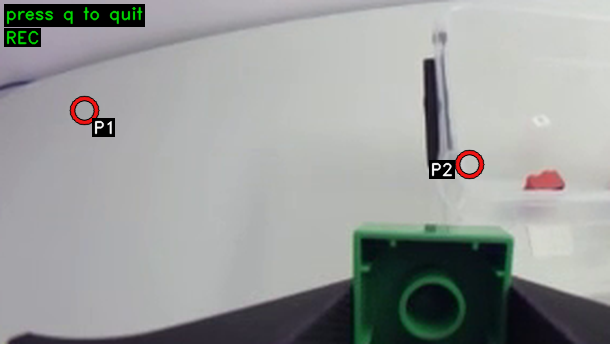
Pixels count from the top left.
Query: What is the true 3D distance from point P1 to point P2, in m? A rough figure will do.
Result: 0.48
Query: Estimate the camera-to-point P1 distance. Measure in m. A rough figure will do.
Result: 0.60
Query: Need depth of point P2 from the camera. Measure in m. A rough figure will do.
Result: 0.46
